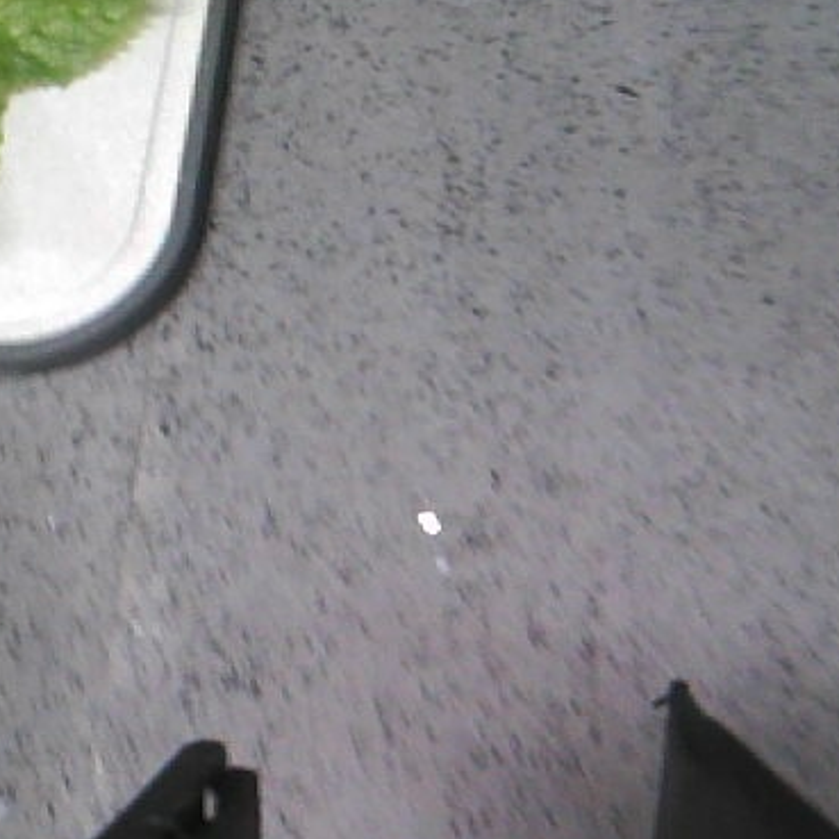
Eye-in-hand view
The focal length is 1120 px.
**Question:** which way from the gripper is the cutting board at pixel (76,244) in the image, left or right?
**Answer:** left

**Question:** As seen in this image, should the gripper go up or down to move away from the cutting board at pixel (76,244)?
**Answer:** down

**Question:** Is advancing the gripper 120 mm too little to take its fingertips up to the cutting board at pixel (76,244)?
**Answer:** yes

